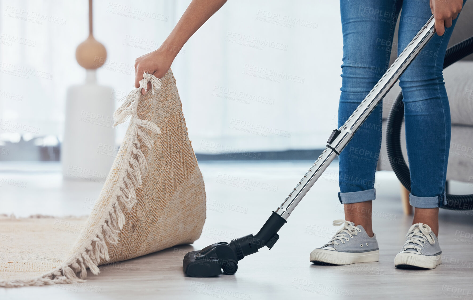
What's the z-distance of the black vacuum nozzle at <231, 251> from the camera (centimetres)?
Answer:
around 194.6 centimetres
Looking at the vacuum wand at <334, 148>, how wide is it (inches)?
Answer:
around 1.4 inches
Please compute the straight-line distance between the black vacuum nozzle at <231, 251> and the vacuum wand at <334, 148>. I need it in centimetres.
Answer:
around 42.1 centimetres
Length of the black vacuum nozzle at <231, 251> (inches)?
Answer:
around 12.5 inches
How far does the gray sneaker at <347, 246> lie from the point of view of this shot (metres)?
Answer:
around 2.116 metres
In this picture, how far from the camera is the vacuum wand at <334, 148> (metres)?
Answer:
around 1.994 metres
